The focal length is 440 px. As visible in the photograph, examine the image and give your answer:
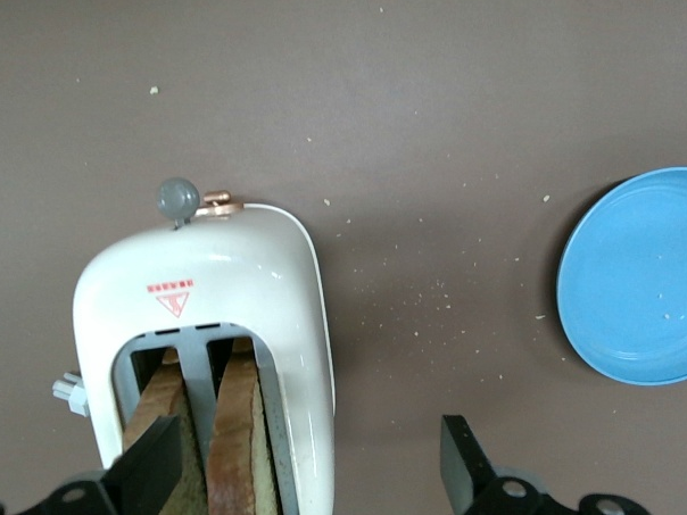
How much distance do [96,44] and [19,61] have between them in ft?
0.205

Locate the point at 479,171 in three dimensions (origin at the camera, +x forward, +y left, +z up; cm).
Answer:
(38.7, -11.9, 7.6)

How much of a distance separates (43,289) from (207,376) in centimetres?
23.9

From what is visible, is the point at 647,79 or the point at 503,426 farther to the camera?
the point at 503,426

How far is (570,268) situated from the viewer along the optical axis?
395 mm

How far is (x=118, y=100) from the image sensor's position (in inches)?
14.16

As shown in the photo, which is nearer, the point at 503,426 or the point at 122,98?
the point at 122,98

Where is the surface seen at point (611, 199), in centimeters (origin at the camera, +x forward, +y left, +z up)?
(38.5, -23.5, 5.1)

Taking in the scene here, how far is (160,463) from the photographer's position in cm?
13.3

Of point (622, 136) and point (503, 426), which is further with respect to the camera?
point (503, 426)

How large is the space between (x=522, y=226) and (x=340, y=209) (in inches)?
6.50

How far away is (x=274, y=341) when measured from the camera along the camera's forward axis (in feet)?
0.773

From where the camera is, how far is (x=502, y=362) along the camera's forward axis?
1.377 ft

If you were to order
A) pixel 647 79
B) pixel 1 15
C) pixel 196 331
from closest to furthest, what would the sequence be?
pixel 196 331 < pixel 1 15 < pixel 647 79

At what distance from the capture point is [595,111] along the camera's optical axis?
38.3 cm

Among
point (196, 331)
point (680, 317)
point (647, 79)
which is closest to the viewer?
point (196, 331)

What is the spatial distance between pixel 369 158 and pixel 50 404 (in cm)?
36.7

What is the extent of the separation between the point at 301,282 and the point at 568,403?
0.327m

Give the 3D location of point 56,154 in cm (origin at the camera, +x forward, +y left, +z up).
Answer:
(36.4, 24.0, 8.7)

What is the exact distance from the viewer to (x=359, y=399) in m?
0.419

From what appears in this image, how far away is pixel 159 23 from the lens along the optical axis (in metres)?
0.351

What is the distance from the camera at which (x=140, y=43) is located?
353 millimetres

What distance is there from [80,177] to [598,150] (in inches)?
17.72
